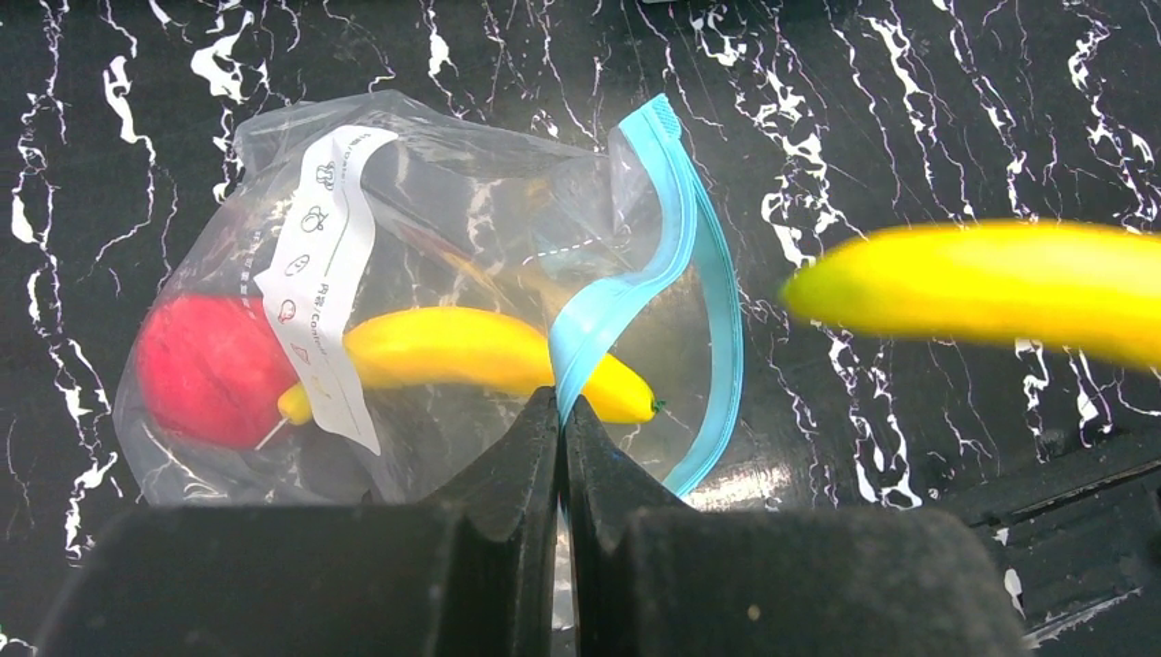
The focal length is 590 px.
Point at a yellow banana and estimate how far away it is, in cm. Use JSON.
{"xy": [1001, 281], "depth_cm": 14.1}
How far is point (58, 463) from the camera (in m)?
0.292
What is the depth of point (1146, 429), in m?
0.403
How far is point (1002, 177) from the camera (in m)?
0.417
